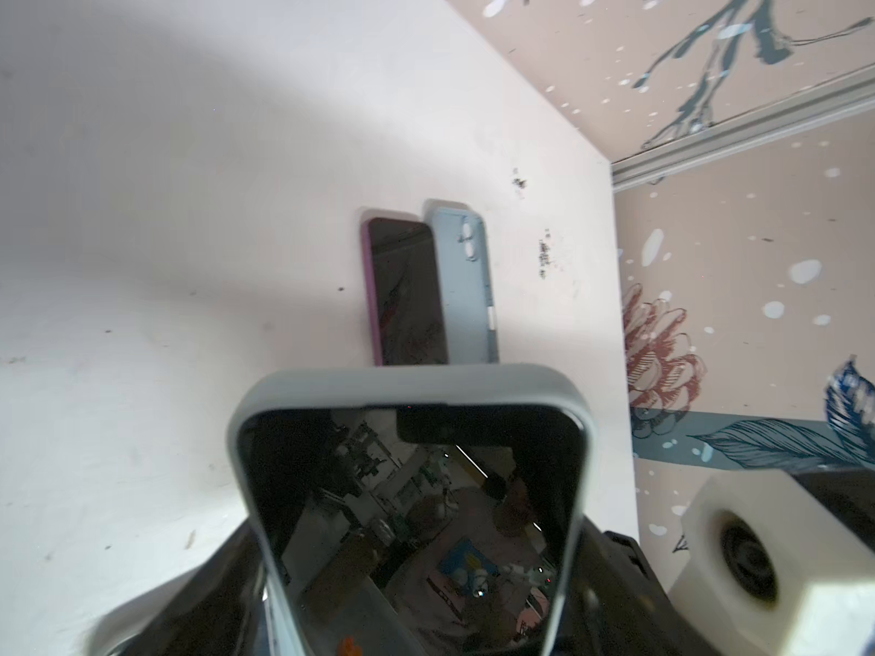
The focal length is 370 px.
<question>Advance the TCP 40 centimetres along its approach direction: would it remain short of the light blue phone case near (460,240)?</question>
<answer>No.</answer>
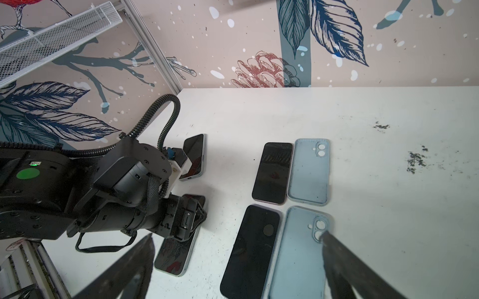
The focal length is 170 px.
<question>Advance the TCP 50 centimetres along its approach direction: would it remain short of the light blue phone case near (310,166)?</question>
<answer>No.</answer>
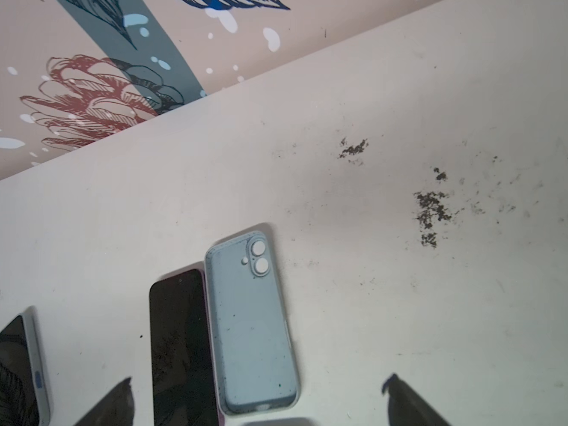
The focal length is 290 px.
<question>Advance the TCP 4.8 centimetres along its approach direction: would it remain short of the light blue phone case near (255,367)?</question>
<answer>Yes.</answer>
